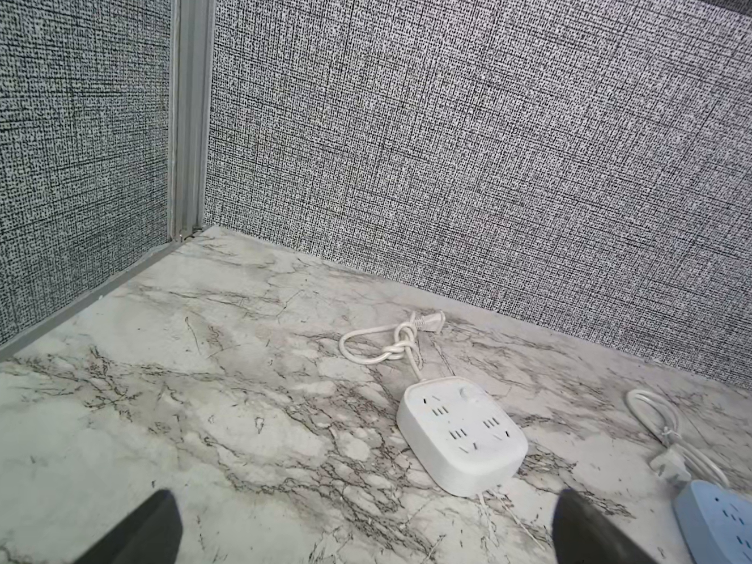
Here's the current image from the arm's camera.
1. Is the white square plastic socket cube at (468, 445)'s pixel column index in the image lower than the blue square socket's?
yes
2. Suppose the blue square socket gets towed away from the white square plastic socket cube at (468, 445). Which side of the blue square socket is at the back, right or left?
left
